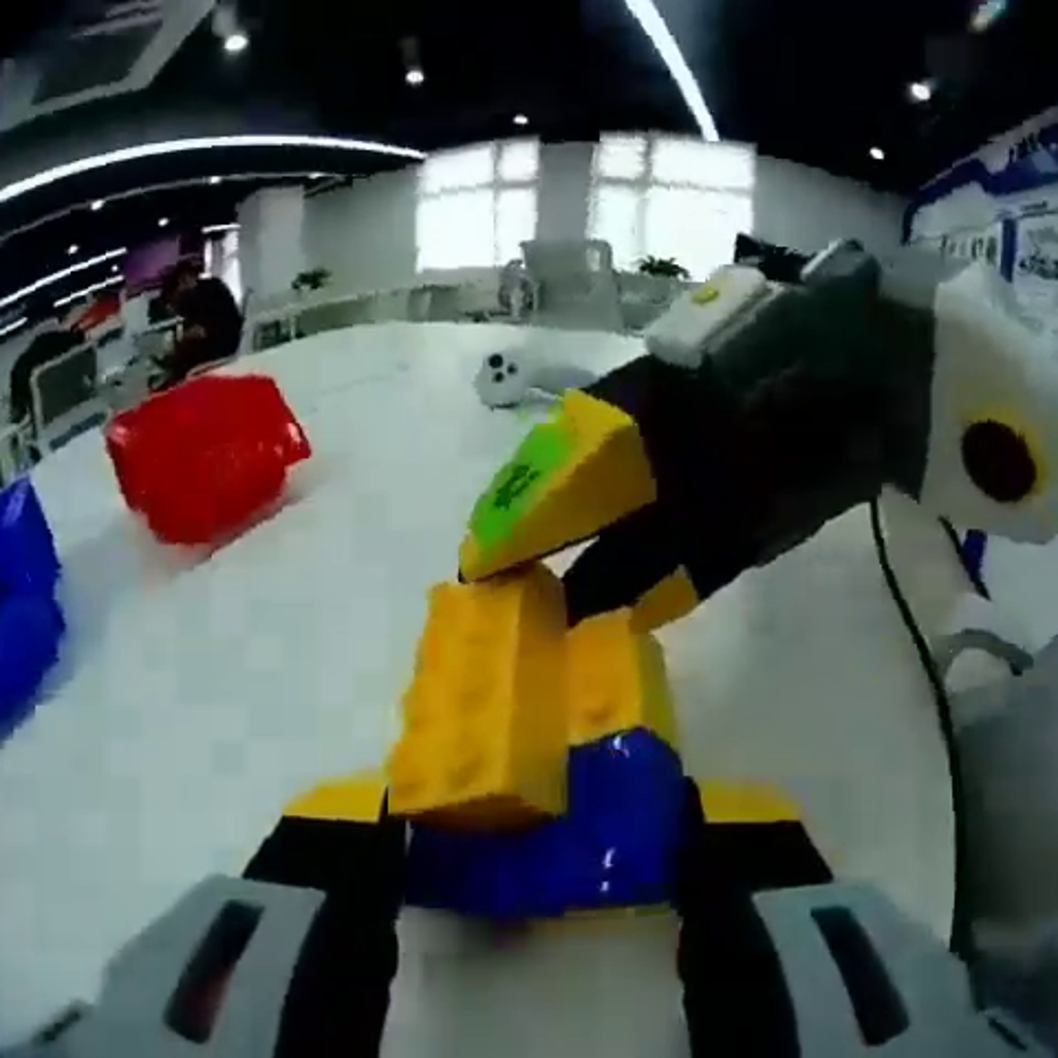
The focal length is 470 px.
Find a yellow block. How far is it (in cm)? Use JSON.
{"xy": [481, 750], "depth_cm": 7.9}
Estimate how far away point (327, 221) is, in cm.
425.2
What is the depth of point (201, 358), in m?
1.681
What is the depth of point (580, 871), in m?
0.071
